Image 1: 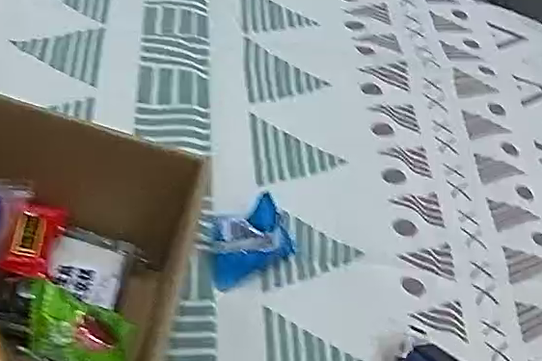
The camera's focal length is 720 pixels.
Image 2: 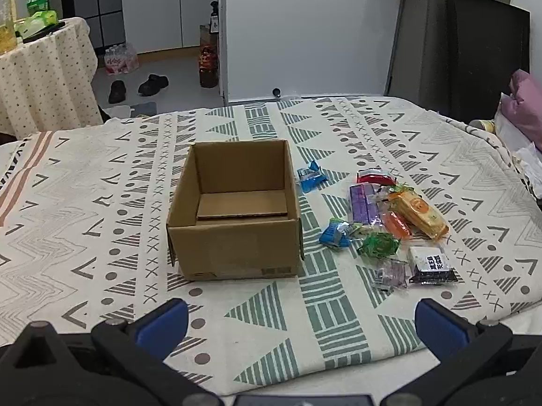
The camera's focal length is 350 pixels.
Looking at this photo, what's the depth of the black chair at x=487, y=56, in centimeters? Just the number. 84.2
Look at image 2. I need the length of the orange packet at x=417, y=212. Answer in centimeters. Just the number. 10.8
